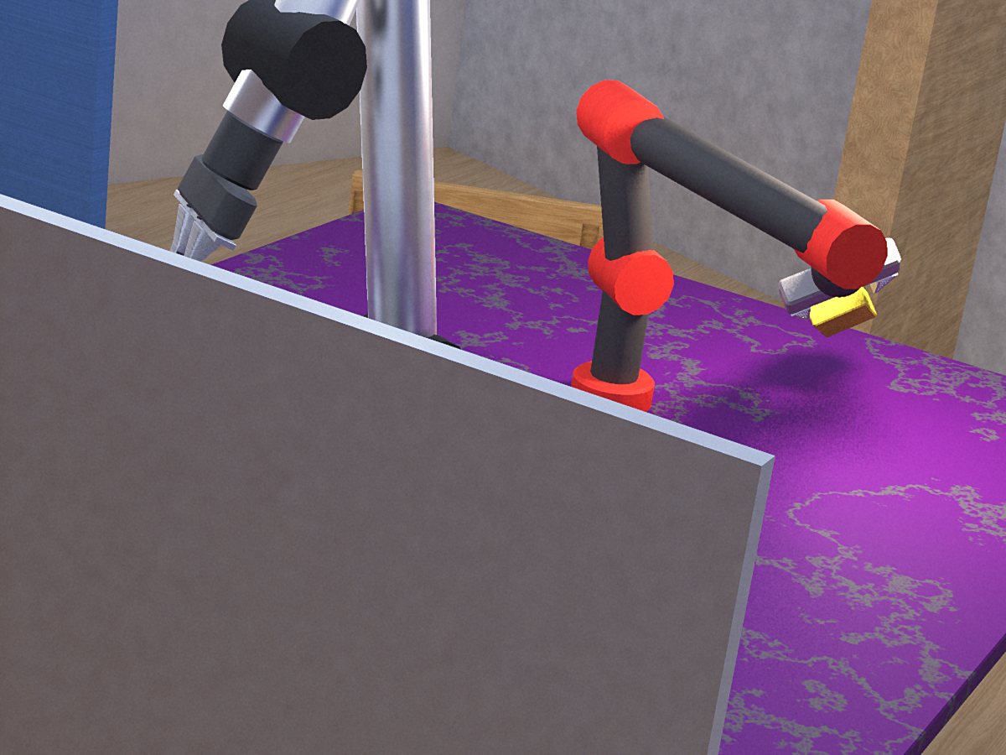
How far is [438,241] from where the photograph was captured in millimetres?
2974

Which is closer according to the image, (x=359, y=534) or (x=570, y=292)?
(x=359, y=534)

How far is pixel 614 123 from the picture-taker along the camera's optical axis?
2313 millimetres

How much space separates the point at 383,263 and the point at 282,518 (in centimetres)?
69.8

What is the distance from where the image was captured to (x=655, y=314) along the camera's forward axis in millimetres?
2808

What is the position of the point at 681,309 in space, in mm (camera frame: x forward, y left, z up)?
(2836, -239, 91)

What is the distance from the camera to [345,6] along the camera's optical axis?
1895mm

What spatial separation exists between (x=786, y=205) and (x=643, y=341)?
28.6 centimetres

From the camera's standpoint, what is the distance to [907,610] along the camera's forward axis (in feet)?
6.892

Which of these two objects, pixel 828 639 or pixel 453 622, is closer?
pixel 453 622

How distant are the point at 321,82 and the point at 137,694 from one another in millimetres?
605

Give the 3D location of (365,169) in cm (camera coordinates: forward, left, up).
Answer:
(206.5, 13.5, 20.4)

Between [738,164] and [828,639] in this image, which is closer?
[828,639]

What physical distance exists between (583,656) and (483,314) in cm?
141.8

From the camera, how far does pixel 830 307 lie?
8.330 ft

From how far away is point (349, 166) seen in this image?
6.407 meters

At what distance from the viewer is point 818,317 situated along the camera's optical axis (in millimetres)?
2542
